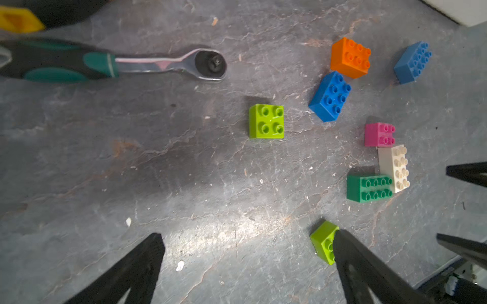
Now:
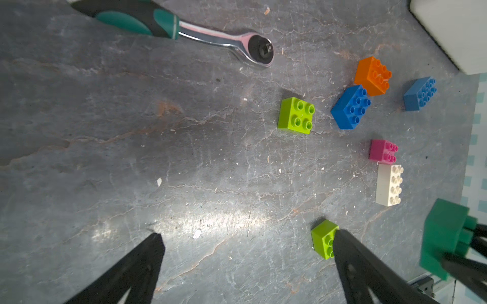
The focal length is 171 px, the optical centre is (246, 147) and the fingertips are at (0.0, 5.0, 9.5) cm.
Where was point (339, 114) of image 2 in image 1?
[317, 107]
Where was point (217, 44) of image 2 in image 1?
[160, 70]
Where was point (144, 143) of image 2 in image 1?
[105, 187]
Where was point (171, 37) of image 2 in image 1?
[110, 76]
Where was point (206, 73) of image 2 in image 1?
[159, 101]
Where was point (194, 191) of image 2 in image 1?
[169, 223]
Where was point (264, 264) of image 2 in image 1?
[262, 282]
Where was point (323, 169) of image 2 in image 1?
[311, 168]
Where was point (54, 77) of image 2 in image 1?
[1, 144]
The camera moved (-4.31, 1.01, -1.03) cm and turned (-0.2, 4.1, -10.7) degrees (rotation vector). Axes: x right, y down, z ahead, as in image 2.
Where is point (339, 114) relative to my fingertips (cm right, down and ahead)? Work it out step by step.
Match in image 1: (317, 107)
Lens distortion: small
Corrected for the turn = (317, 107) rotated by (0.2, -4.1, 10.7) degrees = (309, 120)
Disparity in x = 309 - 339 = -30 px
Pixels from centre = 309 - 246 = 63 px
Depth = (focal length · move right - pixels from centre · move ahead) / disparity = (171 · (-4.31) - 63 · (-1.03)) / (-30) = (-737.01 - (-64.89)) / (-30) = -672.12 / (-30) = 22.4 cm
Right of the camera ≈ 12.3 cm
Down from the camera ≈ -4.1 cm
From the fingertips = (right, down, depth) - fingertips = (12.3, -4.1, 22.4) - (0.0, 5.0, 9.5) = (12.3, -9.1, 12.9) cm
Between the fingers? no
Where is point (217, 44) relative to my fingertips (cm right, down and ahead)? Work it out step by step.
Match in image 1: (160, 70)
Lens distortion: small
Corrected for the turn = (160, 70) rotated by (0.2, -4.1, 10.7) degrees = (161, 50)
Disparity in x = 161 - 217 = -56 px
Pixels from centre = 161 - 246 = -85 px
Depth = (focal length · move right - pixels from centre · move ahead) / disparity = (171 · (-4.31) - (-85) · (-1.03)) / (-56) = (-737.01 - 87.55) / (-56) = -824.56 / (-56) = 14.7 cm
Right of the camera ≈ -2.5 cm
Down from the camera ≈ -8.4 cm
From the fingertips = (right, down, depth) - fingertips = (-2.5, -8.4, 14.7) - (0.0, 5.0, 9.5) = (-2.5, -13.4, 5.2) cm
Between the fingers? no
